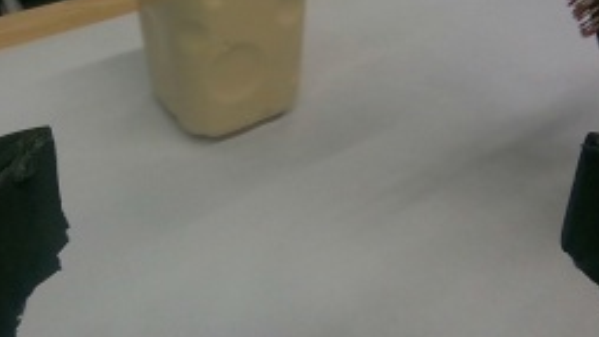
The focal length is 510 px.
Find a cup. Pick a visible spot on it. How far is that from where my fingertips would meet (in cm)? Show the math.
Where the fingertips would meet: pixel (311, 159), depth ≈ 11.2 cm
Cup: pixel (220, 17), depth ≈ 26.0 cm
Forward = object depth - fingertip depth = 26.0 - 11.2 = 14.8 cm
Right of the fingertips ≈ -3.2 cm
Down from the fingertips ≈ -6.3 cm
Distance = √(forward² + right² + down²) = √(14.8² + (-3.2)² + (-6.3)²) = 16.4 cm
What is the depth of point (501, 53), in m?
0.401
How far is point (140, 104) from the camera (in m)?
0.345
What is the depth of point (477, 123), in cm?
33.4
